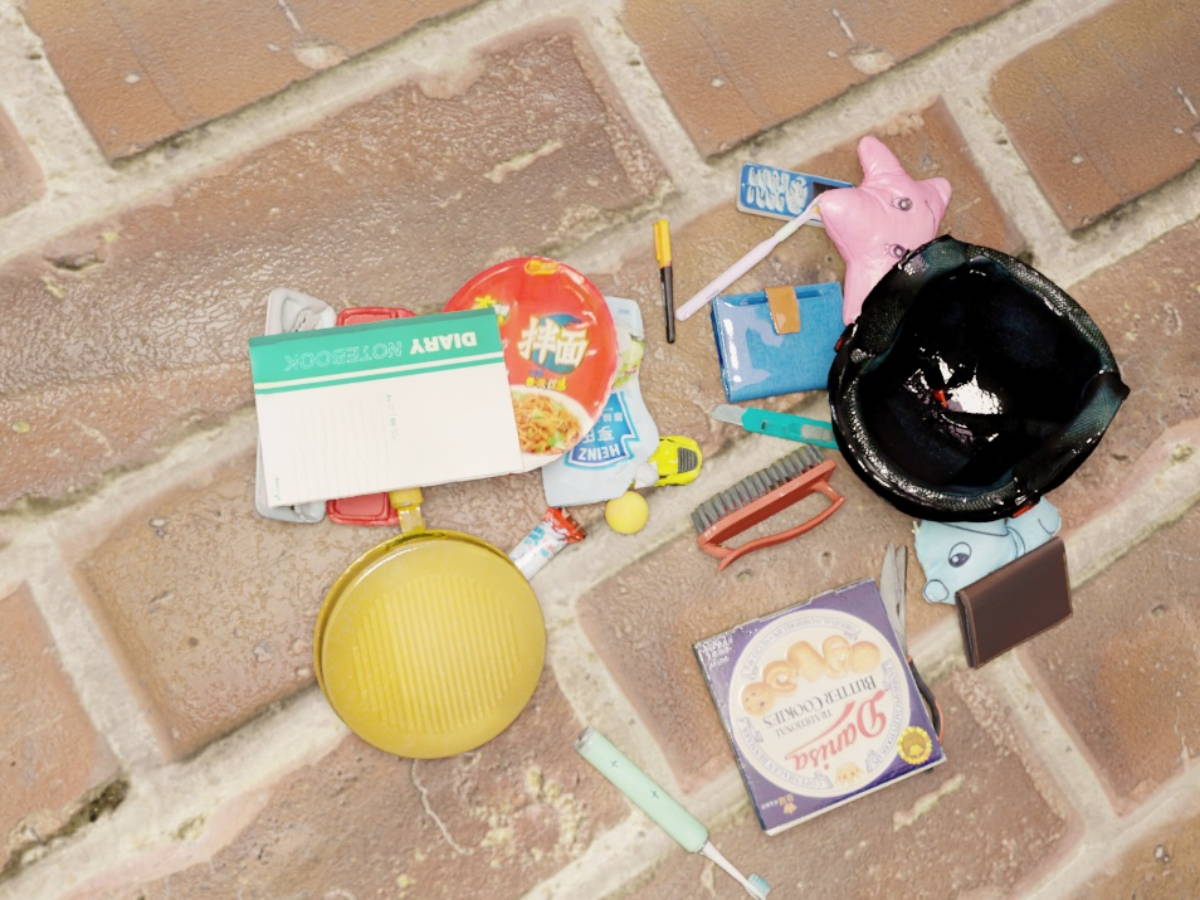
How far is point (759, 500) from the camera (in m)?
1.05
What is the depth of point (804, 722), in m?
1.03
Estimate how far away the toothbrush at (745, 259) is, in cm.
112.8
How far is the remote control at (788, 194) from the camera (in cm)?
115.7
